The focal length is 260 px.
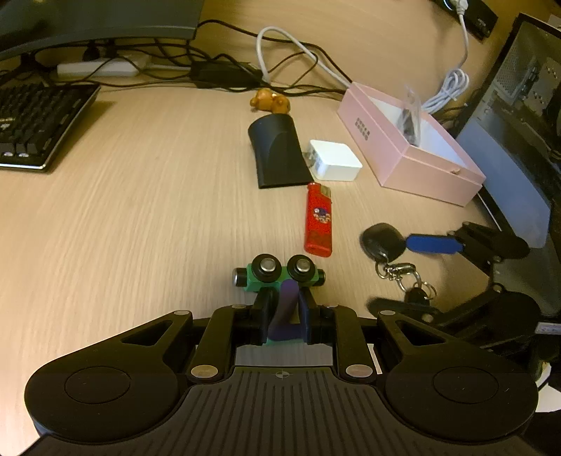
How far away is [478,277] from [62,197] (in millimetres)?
462

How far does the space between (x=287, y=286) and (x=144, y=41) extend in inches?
18.66

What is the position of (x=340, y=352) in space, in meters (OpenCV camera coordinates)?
(0.017, 0.034, 0.068)

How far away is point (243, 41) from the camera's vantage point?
36.7 centimetres

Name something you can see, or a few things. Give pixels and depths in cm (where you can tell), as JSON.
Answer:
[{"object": "keyboard", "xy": [32, 122]}, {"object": "small brown figurine", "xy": [270, 101], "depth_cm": 32.8}, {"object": "computer case", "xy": [519, 115]}, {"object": "red lighter", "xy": [318, 219], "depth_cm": 22.5}, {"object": "white charger block", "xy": [335, 164], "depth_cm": 26.6}]

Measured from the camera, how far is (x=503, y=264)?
16.4 centimetres

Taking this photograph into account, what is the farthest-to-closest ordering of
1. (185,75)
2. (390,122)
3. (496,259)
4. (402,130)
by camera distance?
1. (402,130)
2. (185,75)
3. (390,122)
4. (496,259)

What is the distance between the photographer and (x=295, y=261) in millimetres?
154

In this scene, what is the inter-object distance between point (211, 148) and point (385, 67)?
394 millimetres

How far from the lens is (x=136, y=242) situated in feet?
0.557

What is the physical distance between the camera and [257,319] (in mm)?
96

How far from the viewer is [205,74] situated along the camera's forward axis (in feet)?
1.100

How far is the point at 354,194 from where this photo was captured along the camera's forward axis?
0.917 ft

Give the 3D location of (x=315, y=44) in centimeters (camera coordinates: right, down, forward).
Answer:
(6.2, -33.2, 38.0)

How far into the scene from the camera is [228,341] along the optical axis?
0.243ft

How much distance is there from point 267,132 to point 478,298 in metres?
0.231

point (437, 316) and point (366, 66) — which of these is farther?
point (366, 66)

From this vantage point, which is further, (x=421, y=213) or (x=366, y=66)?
(x=366, y=66)
